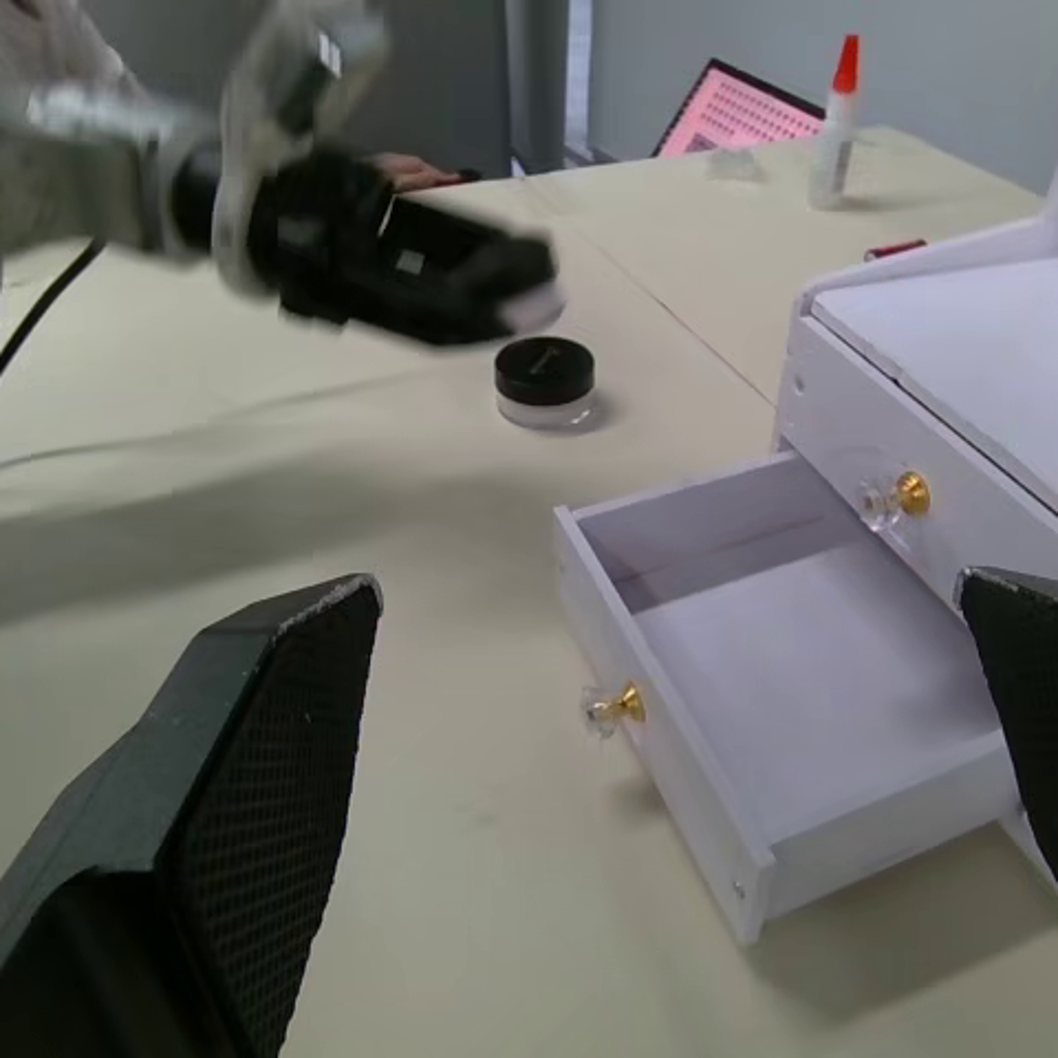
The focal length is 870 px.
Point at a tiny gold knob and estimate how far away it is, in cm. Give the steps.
Location: (602, 710)
Edges: (585, 718), (639, 700)
Size in pixels = sqrt((639 - 585)^2 + (718 - 700)^2) = 57 px
Real size ≈ 1.9 cm
Distance from the camera = focal length * real size / size in pixels = 870 * 1.9 / 57 = 29.0 cm
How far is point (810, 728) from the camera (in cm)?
30.2
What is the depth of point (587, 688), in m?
0.285
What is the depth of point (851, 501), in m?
0.305
